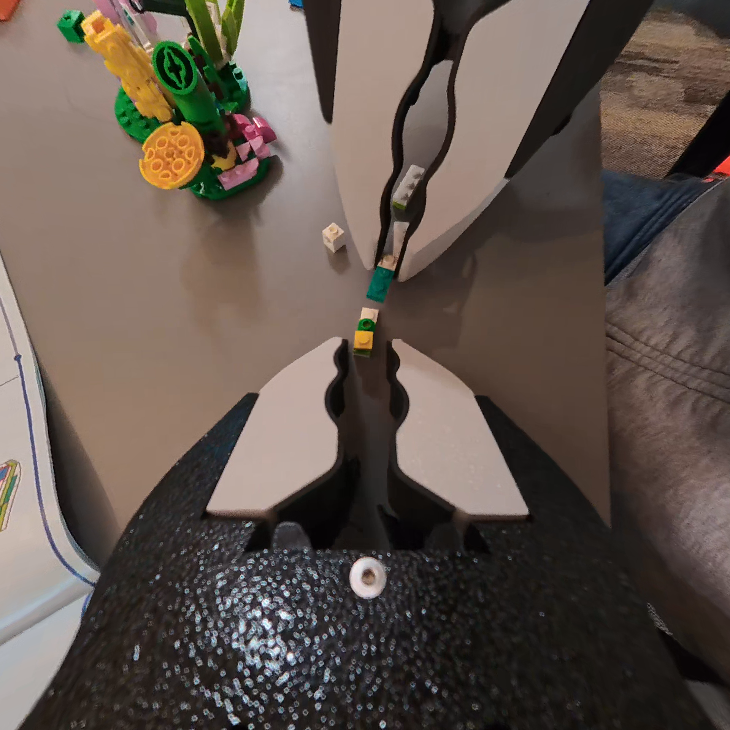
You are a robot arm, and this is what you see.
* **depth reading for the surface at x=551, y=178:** 17.6 centimeters
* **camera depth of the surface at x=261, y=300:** 15.4 centimeters
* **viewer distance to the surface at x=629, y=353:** 20.5 centimeters
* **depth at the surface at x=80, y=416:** 13.7 centimeters
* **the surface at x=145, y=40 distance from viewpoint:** 17.7 centimeters
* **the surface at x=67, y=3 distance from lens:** 21.1 centimeters
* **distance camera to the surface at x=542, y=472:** 7.1 centimeters
